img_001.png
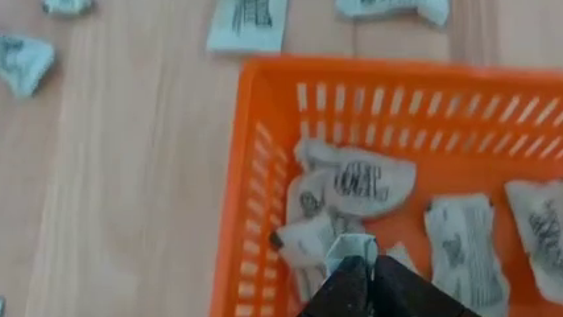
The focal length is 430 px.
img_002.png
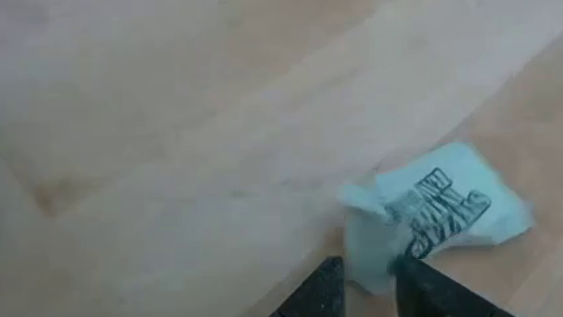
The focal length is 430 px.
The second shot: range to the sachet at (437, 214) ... 111 mm
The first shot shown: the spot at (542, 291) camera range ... 142 mm
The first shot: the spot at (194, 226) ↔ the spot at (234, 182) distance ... 64 mm
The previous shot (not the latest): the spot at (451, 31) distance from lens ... 210 mm
